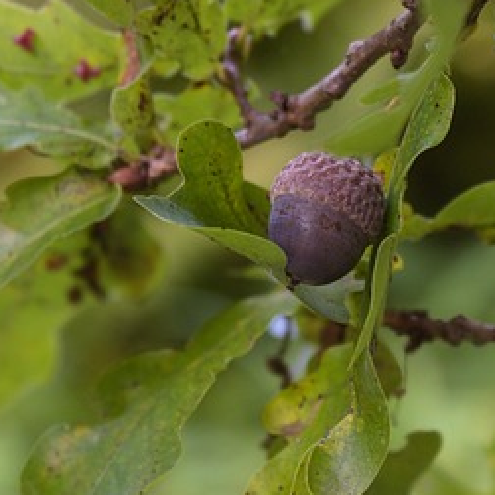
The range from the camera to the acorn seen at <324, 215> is 35.4 cm.
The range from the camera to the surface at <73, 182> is 40.2 cm.
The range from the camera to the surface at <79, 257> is 44.8 cm.
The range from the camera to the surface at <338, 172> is 36.0 cm.
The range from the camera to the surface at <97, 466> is 36.9 cm.
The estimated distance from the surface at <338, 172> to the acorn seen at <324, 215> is 1.0 cm.
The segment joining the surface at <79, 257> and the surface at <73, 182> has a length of 4.8 cm.
